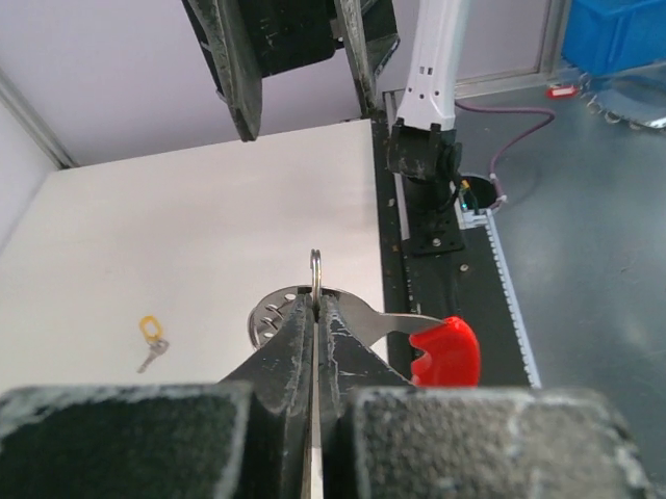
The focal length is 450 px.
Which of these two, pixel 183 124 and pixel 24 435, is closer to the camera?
pixel 24 435

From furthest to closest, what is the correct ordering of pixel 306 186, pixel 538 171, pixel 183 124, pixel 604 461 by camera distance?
1. pixel 183 124
2. pixel 306 186
3. pixel 538 171
4. pixel 604 461

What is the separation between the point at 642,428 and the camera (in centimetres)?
44.1

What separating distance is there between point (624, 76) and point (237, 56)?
33.29 inches

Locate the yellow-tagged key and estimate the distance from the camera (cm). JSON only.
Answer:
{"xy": [151, 339], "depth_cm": 62.6}

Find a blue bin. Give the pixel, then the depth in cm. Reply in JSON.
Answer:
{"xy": [648, 31], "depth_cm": 73.5}

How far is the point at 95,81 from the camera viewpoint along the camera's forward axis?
0.855 m

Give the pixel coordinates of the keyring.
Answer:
(316,265)

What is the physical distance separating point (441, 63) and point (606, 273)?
32.4 cm

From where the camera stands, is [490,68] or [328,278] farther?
[490,68]

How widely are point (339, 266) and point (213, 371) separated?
8.79 inches

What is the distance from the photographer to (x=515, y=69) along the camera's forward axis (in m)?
0.838

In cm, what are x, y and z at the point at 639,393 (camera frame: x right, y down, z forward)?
(31.4, 14.8, 46.1)

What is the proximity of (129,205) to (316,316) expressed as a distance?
802mm

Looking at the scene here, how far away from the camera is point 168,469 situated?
30mm

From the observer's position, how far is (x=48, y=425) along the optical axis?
0.105ft

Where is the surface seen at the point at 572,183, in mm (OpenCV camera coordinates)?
(346, -96, 652)

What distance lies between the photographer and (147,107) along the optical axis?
0.901 m

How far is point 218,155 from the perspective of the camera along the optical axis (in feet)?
2.864

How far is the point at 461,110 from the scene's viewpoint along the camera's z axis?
80.9 centimetres
